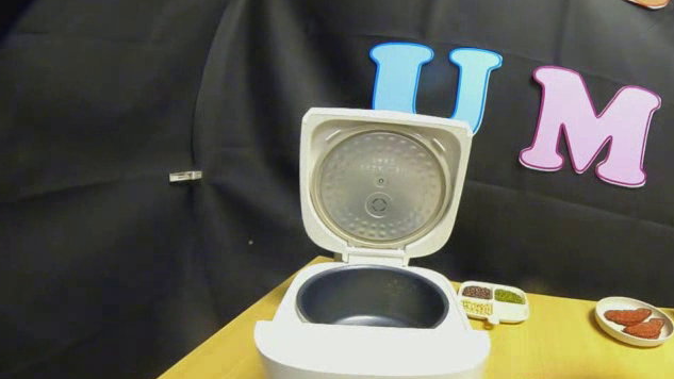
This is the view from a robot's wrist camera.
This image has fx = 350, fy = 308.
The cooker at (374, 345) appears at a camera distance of 27 centimeters.
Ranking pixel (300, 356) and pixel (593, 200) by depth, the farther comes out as pixel (593, 200).
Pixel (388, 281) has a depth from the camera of 51 centimeters.
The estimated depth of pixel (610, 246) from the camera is 64 centimeters.
